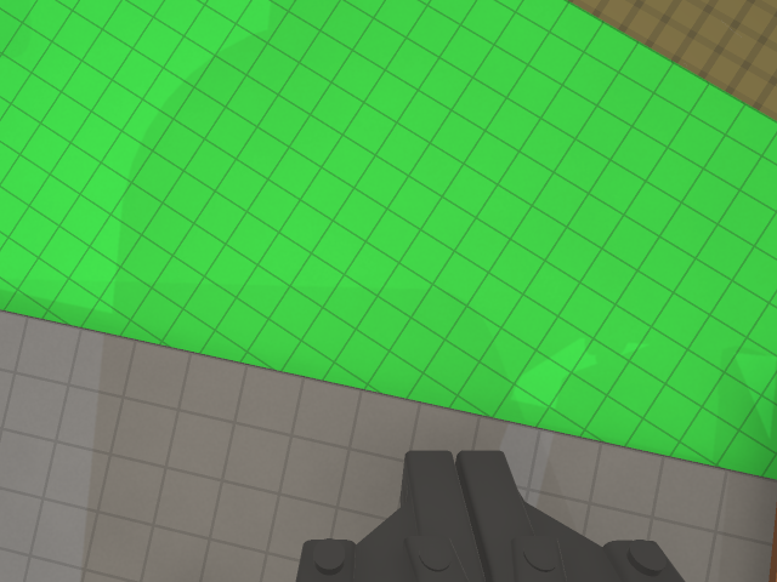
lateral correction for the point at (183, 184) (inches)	left by 2
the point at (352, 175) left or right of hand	left
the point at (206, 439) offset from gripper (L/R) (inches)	left by 2
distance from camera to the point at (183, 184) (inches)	4
